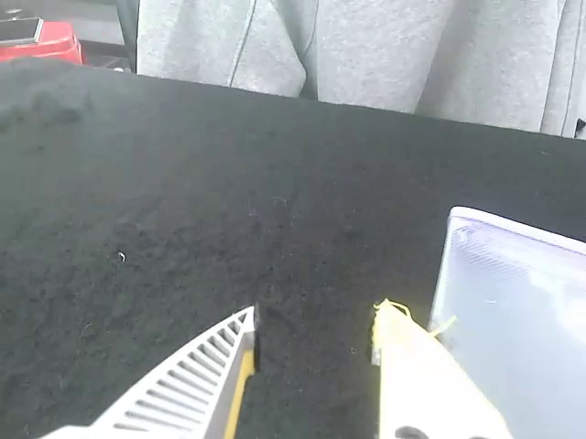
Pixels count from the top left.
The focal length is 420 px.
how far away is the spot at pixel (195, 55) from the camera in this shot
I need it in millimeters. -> 560mm
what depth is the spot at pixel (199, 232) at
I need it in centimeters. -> 29.9cm
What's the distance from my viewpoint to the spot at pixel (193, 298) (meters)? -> 0.257m
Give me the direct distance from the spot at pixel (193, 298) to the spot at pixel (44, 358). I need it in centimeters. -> 8.5cm
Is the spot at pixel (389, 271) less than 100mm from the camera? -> no
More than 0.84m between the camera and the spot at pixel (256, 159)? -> no
